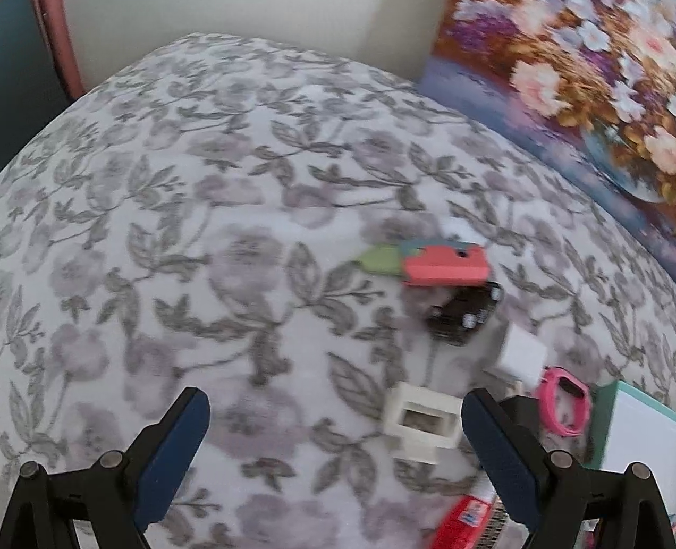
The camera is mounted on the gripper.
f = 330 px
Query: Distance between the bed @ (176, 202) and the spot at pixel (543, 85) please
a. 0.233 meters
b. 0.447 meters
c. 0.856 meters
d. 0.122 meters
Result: b
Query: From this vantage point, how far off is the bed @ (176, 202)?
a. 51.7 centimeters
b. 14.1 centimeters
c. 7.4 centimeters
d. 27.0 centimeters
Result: d
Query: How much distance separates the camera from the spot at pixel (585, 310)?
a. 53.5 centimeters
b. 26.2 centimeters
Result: b
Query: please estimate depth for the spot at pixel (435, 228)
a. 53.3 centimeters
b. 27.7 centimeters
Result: b
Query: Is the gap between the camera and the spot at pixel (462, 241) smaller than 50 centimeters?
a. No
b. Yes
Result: b
